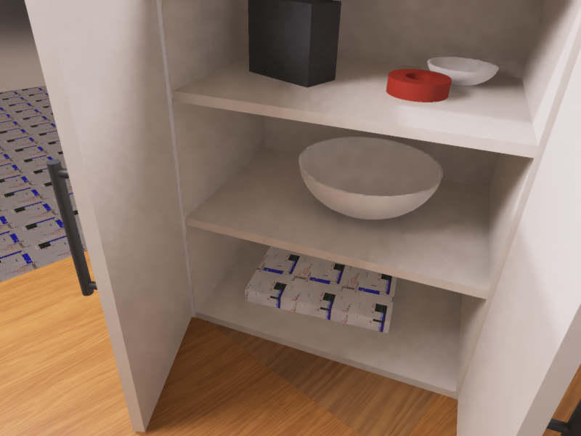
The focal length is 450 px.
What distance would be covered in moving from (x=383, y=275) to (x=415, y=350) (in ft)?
0.461

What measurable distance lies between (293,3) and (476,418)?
18.61 inches

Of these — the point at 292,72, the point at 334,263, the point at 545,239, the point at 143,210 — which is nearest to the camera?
the point at 545,239

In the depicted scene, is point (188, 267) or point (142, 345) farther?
point (188, 267)

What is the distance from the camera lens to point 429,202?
64.3cm

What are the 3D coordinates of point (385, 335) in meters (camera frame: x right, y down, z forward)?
(0.136, 0.168, 0.645)

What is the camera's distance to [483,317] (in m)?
0.498

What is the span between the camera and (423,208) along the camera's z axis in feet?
2.054

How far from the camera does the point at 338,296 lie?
2.228 feet

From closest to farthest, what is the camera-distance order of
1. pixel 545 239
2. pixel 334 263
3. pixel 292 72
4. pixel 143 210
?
1. pixel 545 239
2. pixel 143 210
3. pixel 292 72
4. pixel 334 263

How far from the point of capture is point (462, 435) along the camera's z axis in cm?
48.9

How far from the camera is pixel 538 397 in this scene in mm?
286

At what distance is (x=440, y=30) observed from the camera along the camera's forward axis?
1.993ft

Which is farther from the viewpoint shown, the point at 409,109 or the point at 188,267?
the point at 188,267

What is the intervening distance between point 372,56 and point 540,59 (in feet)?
0.777

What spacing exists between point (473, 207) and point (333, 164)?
208 millimetres

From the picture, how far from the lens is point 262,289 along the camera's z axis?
27.09 inches

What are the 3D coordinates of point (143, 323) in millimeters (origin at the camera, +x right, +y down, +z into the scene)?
(-159, 114, 487)

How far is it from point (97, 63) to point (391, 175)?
0.443m

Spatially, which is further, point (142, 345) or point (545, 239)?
point (142, 345)

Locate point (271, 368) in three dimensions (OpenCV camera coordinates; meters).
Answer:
(-0.026, 0.201, 0.604)

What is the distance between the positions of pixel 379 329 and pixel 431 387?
106 mm

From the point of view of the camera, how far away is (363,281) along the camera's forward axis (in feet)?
2.335
